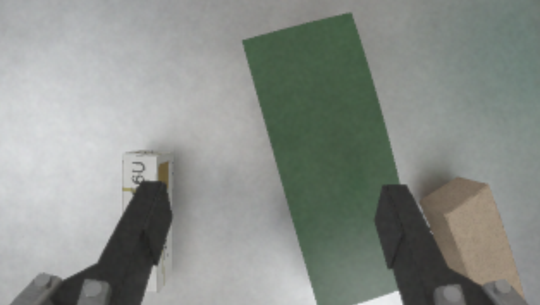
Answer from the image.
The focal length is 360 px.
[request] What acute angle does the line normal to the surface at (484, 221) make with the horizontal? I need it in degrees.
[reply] 90
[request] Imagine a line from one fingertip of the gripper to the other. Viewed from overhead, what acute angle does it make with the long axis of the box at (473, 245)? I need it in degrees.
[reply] 61
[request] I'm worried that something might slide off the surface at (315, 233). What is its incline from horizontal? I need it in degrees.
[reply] 0
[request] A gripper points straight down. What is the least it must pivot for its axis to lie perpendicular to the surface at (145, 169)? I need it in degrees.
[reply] 0
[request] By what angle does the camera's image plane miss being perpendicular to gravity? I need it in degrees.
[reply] 3
